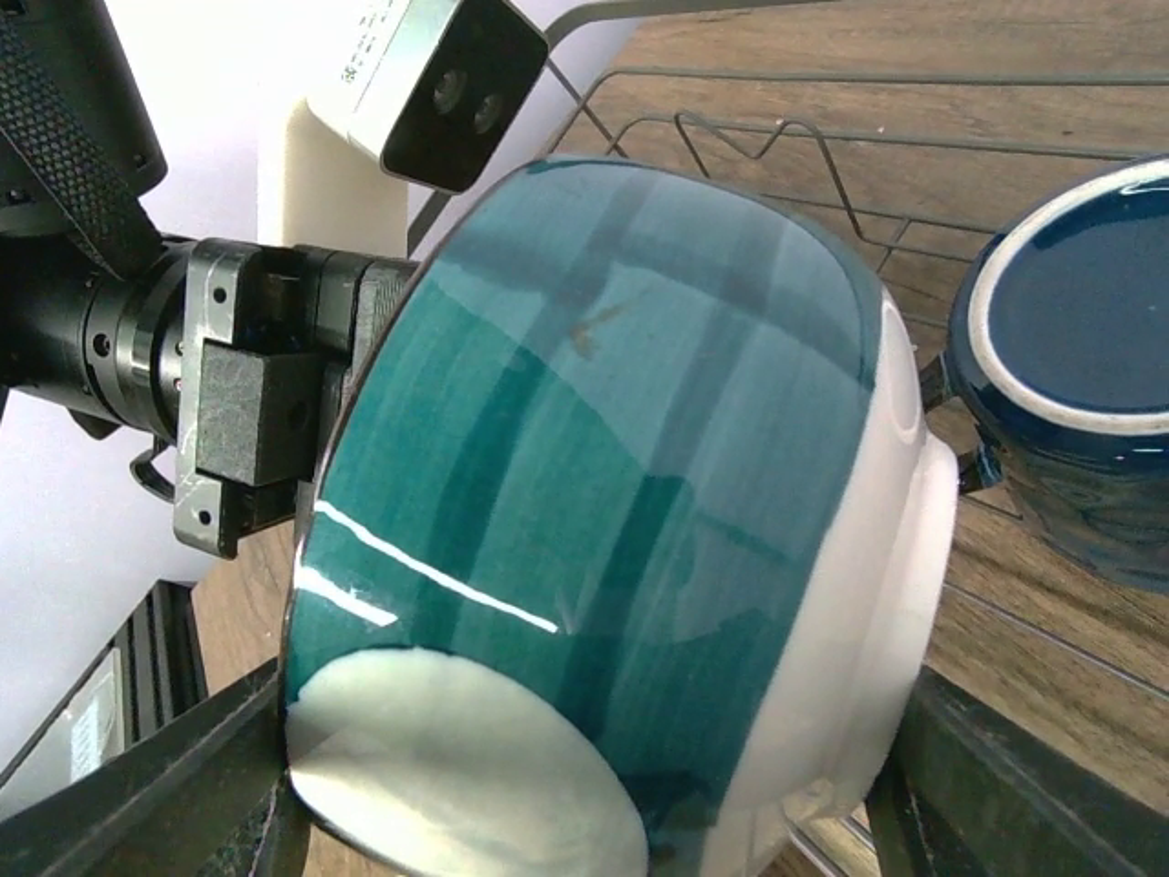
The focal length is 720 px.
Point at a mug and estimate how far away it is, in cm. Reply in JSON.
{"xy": [623, 552], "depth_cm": 7.5}
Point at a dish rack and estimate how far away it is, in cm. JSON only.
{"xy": [810, 163], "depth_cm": 38.4}
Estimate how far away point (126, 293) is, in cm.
17.9
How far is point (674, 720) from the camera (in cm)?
7.6
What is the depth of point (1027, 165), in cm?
30.6
